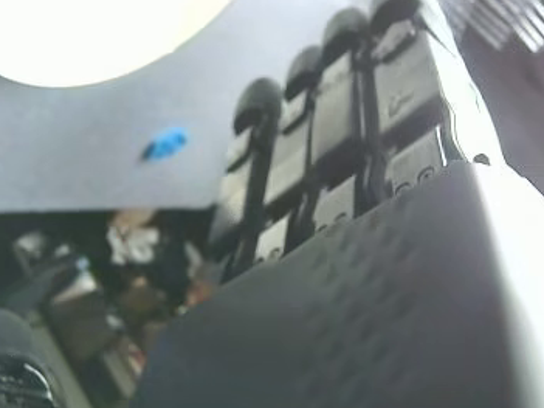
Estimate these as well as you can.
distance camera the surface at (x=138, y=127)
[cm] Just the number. 50.9
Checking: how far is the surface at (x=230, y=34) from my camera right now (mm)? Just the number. 451
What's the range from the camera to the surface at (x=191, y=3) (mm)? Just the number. 321
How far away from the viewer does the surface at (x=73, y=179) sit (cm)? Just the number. 52.1
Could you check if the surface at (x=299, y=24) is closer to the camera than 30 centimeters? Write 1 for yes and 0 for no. 0
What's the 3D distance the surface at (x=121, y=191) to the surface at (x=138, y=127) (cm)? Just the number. 15.9
